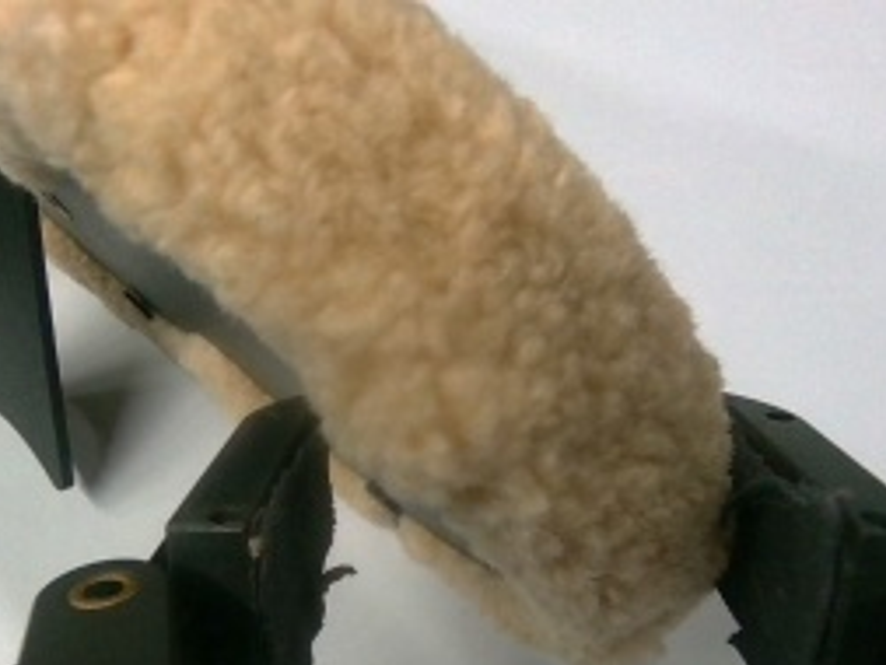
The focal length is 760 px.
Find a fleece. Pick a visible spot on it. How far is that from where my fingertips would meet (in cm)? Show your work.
Where the fingertips would meet: pixel (496, 463), depth ≈ 11.2 cm
Fleece: pixel (292, 134), depth ≈ 6.3 cm
Forward = object depth - fingertip depth = 6.3 - 11.2 = -4.9 cm
Right of the fingertips ≈ -2.1 cm
Down from the fingertips ≈ -3.0 cm
Distance = √(forward² + right² + down²) = √((-4.9)² + (-2.1)² + (-3.0)²) = 6.1 cm
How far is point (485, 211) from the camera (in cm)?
6.6
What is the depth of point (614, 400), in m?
0.07
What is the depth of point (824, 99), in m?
0.23
